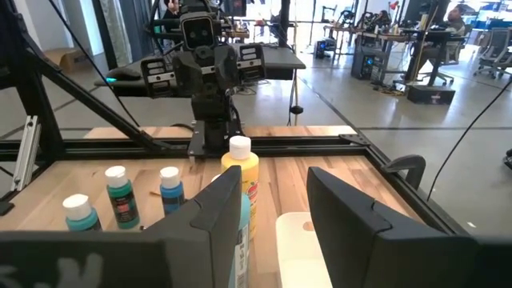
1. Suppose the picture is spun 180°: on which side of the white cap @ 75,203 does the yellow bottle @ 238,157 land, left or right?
left
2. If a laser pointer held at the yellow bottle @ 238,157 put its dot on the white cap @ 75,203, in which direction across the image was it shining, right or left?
left
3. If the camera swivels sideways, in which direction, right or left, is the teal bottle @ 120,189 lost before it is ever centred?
right
